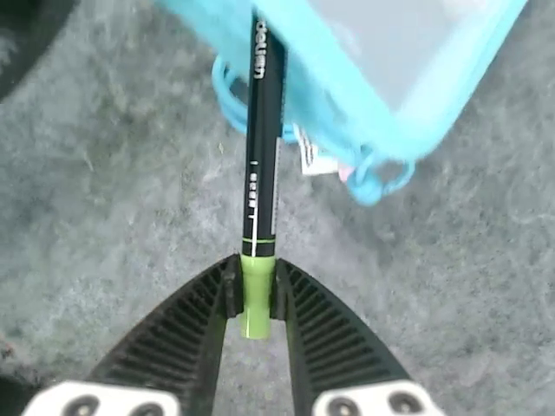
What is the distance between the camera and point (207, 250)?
0.220m

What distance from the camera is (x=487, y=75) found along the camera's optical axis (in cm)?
20.1

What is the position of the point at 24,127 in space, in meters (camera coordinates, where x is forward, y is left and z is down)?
(0.197, 0.131, -0.041)

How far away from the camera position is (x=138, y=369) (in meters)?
0.082

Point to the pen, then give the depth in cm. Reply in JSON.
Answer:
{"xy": [262, 156], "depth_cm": 11.9}

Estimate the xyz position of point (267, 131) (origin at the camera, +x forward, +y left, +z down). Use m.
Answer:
(0.117, 0.005, -0.023)

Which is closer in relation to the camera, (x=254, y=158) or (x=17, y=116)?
(x=254, y=158)

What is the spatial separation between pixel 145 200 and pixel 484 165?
18.5 centimetres

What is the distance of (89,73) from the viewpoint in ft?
0.630

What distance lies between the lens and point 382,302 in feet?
0.767

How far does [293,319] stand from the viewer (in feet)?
0.347

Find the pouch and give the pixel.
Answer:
[408, 61]

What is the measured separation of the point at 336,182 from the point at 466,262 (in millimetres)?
92

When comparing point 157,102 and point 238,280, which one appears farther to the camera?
point 157,102

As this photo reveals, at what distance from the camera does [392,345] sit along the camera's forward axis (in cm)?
24.3

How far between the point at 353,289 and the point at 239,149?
10.4cm

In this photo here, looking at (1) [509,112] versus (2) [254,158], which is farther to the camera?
(1) [509,112]

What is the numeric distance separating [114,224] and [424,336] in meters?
0.194

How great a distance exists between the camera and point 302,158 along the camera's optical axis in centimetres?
20.6
